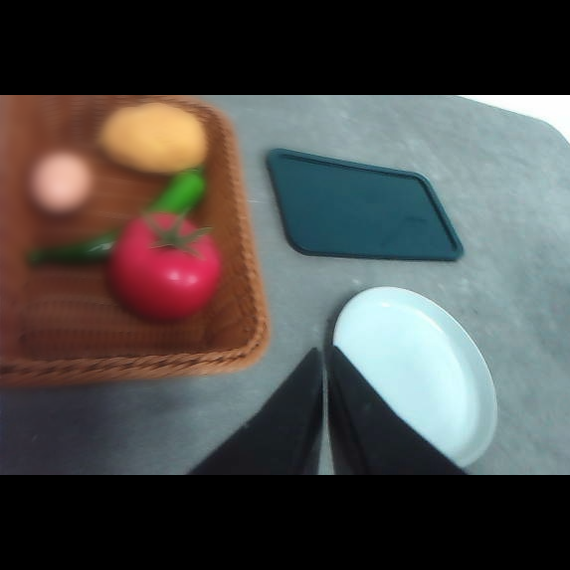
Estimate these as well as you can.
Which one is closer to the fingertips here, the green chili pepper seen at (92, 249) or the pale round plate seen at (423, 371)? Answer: green chili pepper
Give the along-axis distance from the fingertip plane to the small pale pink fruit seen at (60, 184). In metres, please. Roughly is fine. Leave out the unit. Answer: 0.25
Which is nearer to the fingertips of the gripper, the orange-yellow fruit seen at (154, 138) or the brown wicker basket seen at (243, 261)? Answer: brown wicker basket
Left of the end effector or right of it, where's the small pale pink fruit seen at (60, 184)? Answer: left
